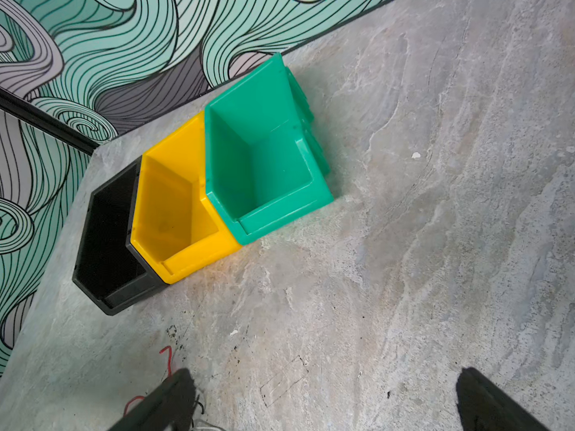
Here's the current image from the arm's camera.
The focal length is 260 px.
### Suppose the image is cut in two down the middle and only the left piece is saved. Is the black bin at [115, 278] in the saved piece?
yes

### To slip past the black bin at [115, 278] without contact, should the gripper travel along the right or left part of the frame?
right

